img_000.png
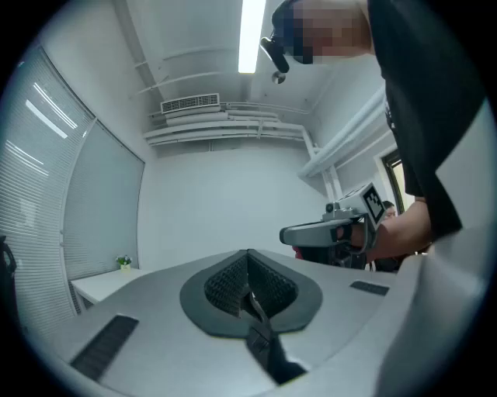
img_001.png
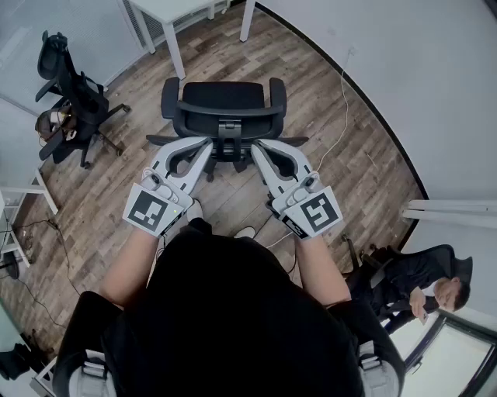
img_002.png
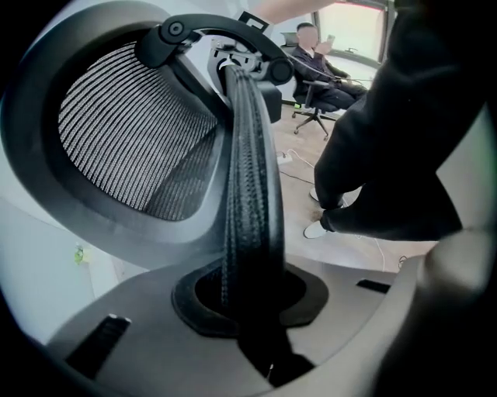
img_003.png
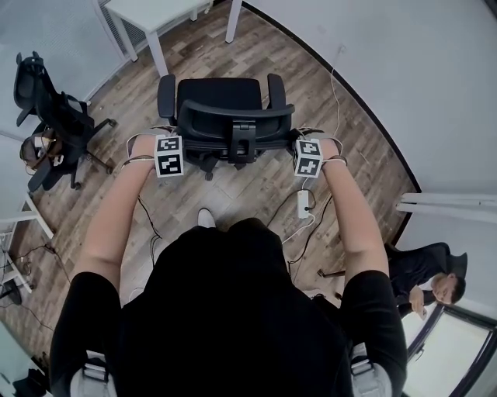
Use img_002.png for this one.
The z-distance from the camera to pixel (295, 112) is 1.5 m.
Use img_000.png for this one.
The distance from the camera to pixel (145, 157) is 1.6 m.
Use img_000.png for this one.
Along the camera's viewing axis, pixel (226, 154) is 2.1 m out.
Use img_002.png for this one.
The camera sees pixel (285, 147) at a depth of 1.4 m.
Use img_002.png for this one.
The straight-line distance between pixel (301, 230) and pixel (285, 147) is 1.0 m.
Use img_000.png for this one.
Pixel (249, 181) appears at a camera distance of 2.0 m.
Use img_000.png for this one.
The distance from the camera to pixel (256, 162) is 2.1 m.
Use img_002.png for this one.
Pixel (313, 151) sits 1.3 m from the camera.
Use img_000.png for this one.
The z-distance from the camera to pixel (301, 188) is 2.1 m.
